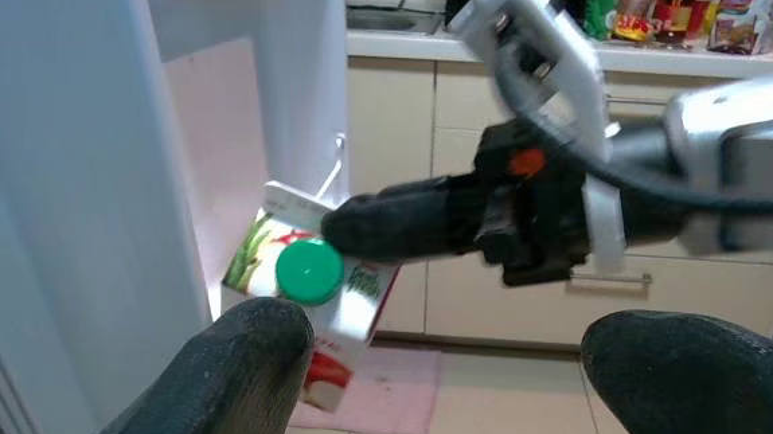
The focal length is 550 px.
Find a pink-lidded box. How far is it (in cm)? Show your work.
Position in the image: (285, 258)
Edge pixels: (231, 264), (375, 329)
Size in pixels = sqrt((375 - 231)^2 + (329 - 264)^2) = 158 px
Physical size: about 6.6 cm
Distance from the camera = focal length * physical size / size in pixels = 550 * 6.6 / 158 = 23.0 cm
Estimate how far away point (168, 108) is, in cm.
18.0
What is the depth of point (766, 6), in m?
0.905
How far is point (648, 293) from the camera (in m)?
1.142
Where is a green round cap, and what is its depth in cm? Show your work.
Position in the image: (309, 268)
Edge pixels: (276, 272), (343, 272)
Size in pixels = 343 - 276 = 67 px
Physical size: about 2.6 cm
Distance from the camera = focal length * physical size / size in pixels = 550 * 2.6 / 67 = 21.3 cm
